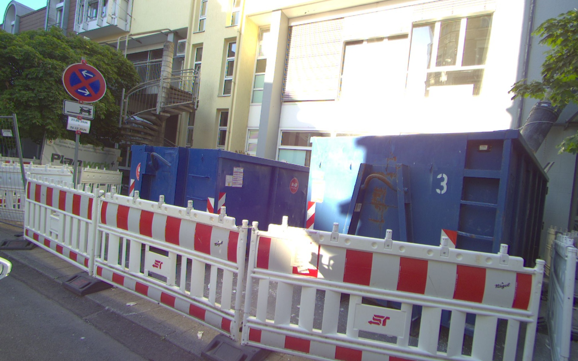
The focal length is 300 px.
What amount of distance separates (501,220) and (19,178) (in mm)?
7551

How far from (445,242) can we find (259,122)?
1044 centimetres

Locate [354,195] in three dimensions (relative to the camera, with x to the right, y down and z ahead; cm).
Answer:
(81, 8, 377)

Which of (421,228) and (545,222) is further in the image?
(545,222)

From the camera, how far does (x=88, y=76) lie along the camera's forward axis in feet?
16.0

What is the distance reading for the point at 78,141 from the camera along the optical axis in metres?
9.87

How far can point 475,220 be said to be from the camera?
9.88ft

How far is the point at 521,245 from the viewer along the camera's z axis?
394 centimetres

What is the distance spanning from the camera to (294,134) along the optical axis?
41.8 feet

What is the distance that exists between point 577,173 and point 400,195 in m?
6.77

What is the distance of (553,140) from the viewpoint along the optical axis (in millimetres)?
7133

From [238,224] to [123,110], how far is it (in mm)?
8044

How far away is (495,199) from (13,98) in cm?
1084

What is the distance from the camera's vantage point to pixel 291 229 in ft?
19.1

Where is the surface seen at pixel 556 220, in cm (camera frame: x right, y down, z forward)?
(636, 73, 708)

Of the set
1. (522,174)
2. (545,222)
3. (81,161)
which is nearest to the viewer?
(522,174)

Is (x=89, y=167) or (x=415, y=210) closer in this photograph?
(x=415, y=210)

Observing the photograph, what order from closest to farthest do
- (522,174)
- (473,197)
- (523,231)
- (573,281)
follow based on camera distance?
(573,281) → (473,197) → (522,174) → (523,231)

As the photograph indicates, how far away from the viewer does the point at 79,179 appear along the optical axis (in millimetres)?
10190

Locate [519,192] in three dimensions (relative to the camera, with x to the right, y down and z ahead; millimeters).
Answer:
(2611, 49, 3384)

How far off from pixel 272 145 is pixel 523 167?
9.12 m

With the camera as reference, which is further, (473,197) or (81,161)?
(81,161)

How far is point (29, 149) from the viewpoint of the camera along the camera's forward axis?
71.0 feet
